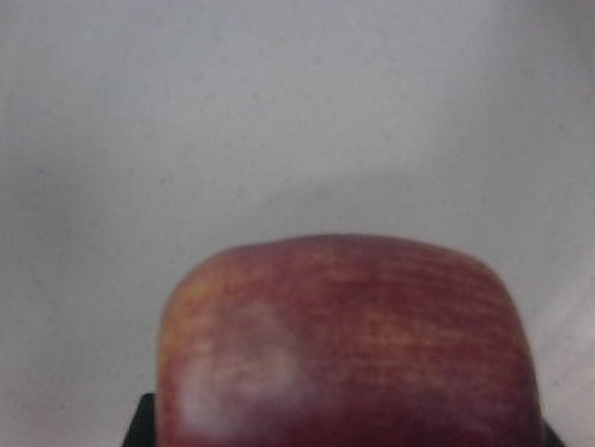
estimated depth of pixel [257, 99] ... 18.0 cm
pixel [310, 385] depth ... 11.6 cm
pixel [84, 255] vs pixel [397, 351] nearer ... pixel [397, 351]
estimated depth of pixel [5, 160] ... 17.9 cm
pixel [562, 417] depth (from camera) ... 19.4 cm
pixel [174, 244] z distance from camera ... 18.9 cm
